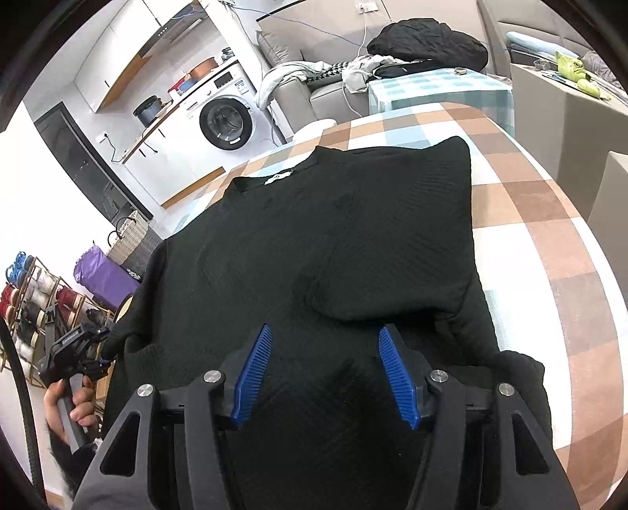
How far away does the spot at pixel [331, 310] sit from the point where this was shot? Give it in centimeters. No need to be exact. Don't use digits.

twenty centimetres

how much behind the spot at pixel [249, 234] is the spot at pixel [124, 195]
Give it in centimeters. No need to be exact. Don't use digits.

two hundred fifteen centimetres

is the spot at pixel [230, 113] nearer to camera compared to the spot at pixel [139, 259]
Return a boolean.

false

Camera-to-spot at pixel [318, 291] range? Give it in centimeters. No need to be exact. Don't use digits.

twenty-two centimetres

Estimate the true distance between the spot at pixel [185, 123] and the spot at pixel [230, 113]. Give it in centimeters. No need to be exact. Don't use digits.

sixty-four centimetres

Tell me if the spot at pixel [185, 123] is beyond 330 centimetres from the camera. Return a boolean.

false

How far would I have to move to get from the spot at pixel [124, 195] to the spot at pixel [249, 234] in a straight line? Give it in centimeters. No need to be exact. Don't use digits.

three hundred sixty-three centimetres

